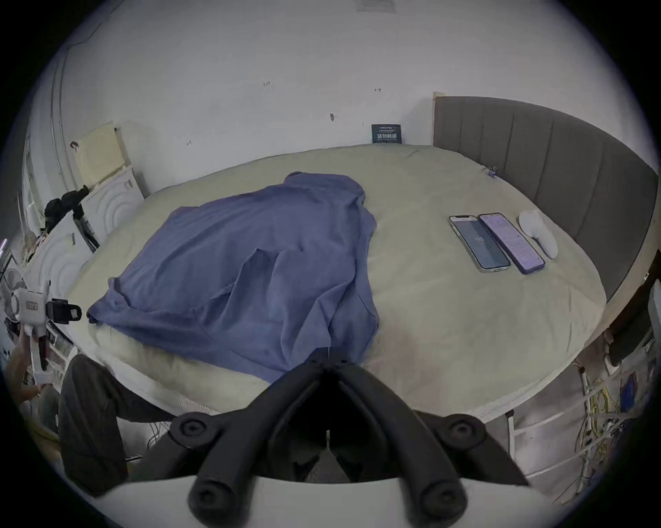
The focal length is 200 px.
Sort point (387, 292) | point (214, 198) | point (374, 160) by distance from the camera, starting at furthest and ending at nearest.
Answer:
point (374, 160), point (214, 198), point (387, 292)

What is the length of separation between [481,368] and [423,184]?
0.45m

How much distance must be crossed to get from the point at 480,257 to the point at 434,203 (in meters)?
0.17

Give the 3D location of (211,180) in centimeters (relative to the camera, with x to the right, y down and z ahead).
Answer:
(-62.5, -44.3, 84.9)

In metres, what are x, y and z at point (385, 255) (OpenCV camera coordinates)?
(0.083, -0.013, 0.289)

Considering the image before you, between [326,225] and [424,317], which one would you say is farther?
[326,225]

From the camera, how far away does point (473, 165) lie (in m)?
0.50

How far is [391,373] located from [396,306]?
0.08 metres

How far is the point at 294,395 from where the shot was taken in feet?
0.21

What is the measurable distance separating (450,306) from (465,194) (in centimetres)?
34.5

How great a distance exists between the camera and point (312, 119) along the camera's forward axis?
91.7 cm

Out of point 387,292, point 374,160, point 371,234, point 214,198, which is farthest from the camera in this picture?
point 374,160

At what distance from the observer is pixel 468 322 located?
0.19 meters

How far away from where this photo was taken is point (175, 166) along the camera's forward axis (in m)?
1.04

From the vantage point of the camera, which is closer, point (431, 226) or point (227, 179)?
point (431, 226)

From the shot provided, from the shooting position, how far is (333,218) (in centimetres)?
34.2

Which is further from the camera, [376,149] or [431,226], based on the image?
[376,149]

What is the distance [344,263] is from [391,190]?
10.96 inches

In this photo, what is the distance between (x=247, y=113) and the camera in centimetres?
86.3

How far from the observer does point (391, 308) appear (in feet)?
0.74

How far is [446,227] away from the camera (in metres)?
0.32

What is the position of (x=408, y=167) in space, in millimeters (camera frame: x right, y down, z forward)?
(254, -315, 553)

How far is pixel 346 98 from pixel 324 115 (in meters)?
0.16
